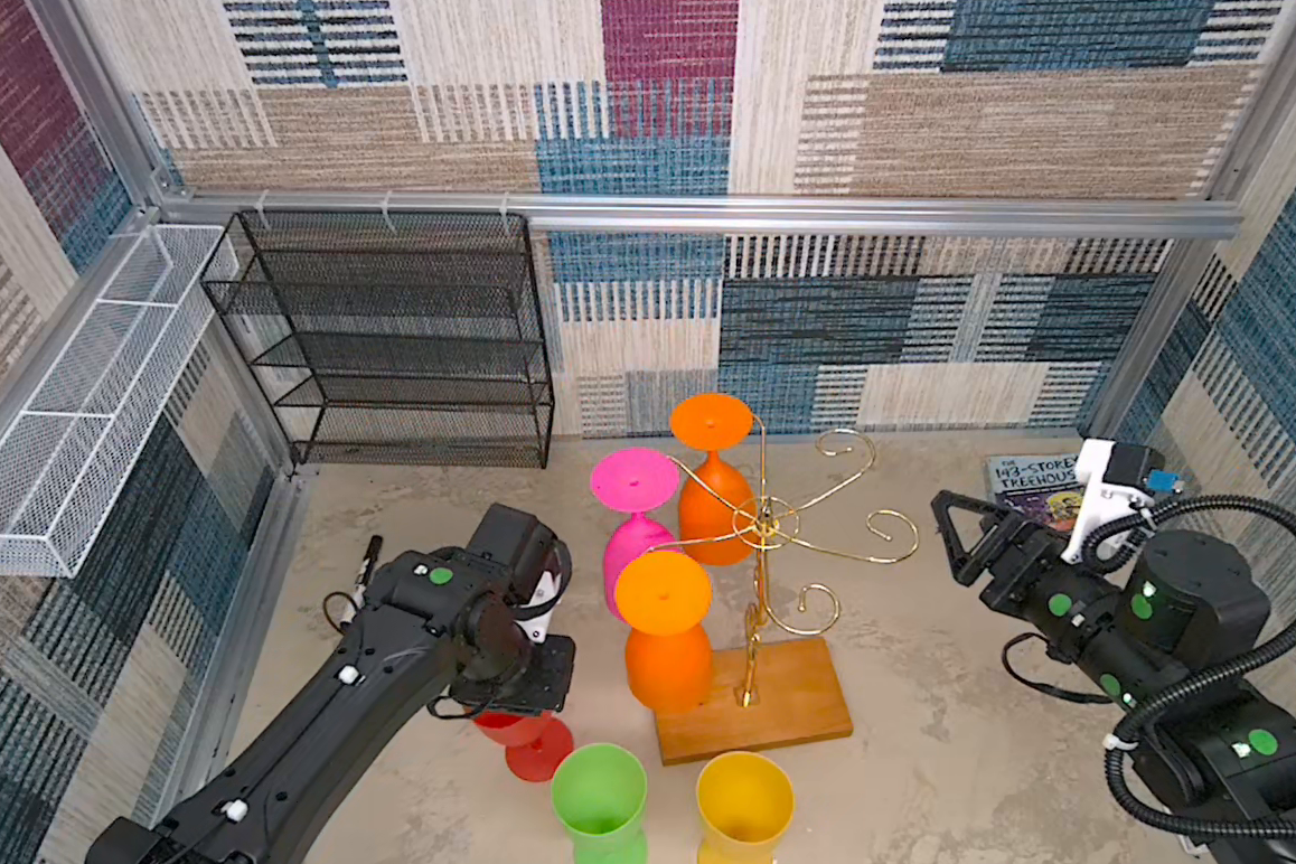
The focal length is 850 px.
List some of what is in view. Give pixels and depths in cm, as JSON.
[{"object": "yellow plastic wine glass", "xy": [745, 799], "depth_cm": 79.2}, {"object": "green plastic wine glass", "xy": [600, 790], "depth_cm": 79.3}, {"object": "white mesh basket", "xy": [39, 496], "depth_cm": 72.0}, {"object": "black wire shelf", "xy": [378, 339], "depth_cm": 112.5}]
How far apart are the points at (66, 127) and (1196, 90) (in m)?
1.15
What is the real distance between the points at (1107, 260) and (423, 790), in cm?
103.3
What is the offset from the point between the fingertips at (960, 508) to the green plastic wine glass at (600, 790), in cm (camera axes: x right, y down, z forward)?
-29.9, 26.1, 10.6
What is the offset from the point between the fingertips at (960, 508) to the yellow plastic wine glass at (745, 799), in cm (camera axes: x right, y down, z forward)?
-16.3, 27.0, 10.5
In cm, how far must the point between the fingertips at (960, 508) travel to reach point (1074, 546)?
11.1
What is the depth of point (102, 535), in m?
0.70
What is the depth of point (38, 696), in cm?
77.4
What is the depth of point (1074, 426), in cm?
127.4
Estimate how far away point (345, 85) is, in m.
0.87
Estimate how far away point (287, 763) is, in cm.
46.3
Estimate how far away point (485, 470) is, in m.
1.21
